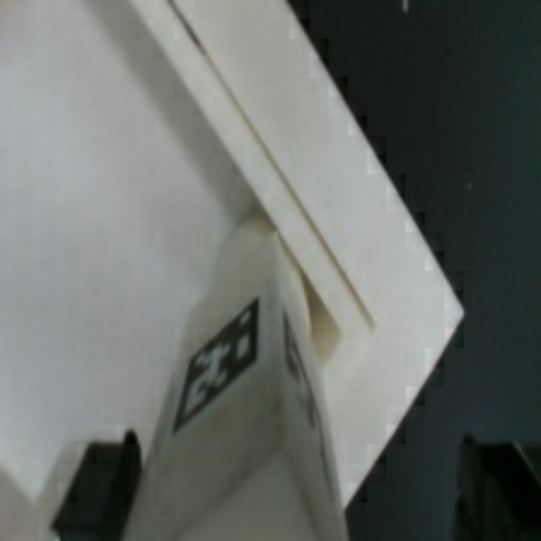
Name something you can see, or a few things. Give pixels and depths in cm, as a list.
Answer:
- leg (242, 399): 6.7 cm

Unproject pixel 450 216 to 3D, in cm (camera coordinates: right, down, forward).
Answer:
(6.5, -1.0, 14.0)

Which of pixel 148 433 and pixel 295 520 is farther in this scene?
pixel 148 433

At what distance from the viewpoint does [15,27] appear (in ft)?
0.408

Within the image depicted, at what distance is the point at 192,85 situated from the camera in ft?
0.341

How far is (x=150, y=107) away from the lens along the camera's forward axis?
130 mm

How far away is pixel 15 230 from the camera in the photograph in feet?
0.448

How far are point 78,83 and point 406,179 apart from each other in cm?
11.5

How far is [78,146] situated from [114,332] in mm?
40

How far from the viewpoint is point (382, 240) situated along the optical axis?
0.113 meters

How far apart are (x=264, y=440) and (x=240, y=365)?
0.021m

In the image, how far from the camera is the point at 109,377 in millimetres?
147

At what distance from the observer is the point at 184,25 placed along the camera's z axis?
10.2 cm

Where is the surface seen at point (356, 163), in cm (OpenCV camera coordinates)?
(2.3, -1.7, 10.8)

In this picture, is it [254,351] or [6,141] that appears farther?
[6,141]

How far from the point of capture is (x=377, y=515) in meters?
0.163

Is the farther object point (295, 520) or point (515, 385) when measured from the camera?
point (515, 385)

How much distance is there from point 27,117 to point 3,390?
6.2cm
